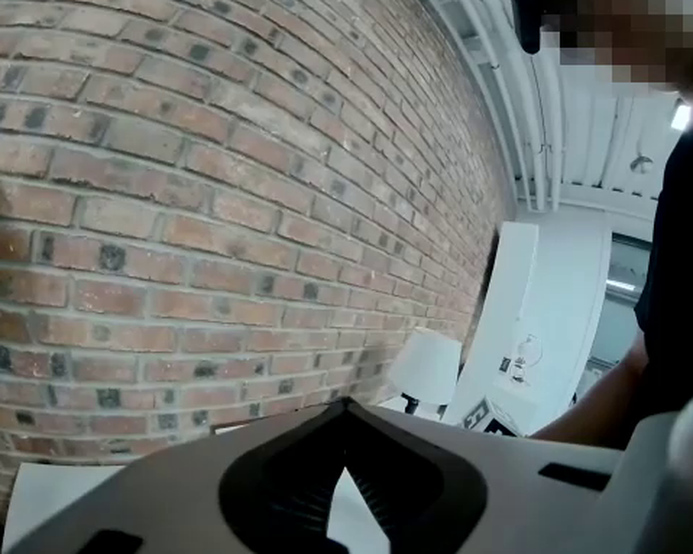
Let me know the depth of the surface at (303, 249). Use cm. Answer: Approximately 44.9 cm.
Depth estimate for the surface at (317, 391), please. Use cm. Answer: Approximately 55.4 cm.
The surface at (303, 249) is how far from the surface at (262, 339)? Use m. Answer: Approximately 0.204 m.
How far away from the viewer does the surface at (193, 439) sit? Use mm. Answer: Approximately 328 mm.
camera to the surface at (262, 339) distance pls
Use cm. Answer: Approximately 41.8 cm.
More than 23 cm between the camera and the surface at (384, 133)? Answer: Yep.
